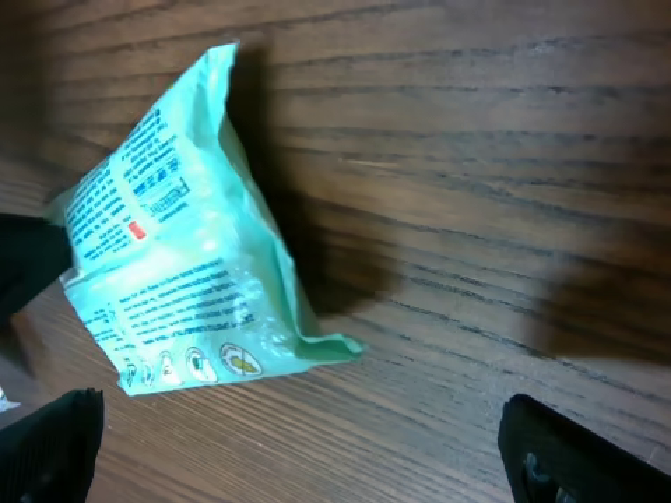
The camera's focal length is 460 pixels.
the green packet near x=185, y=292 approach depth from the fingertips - 3.9 centimeters.
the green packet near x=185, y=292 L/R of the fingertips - Left.
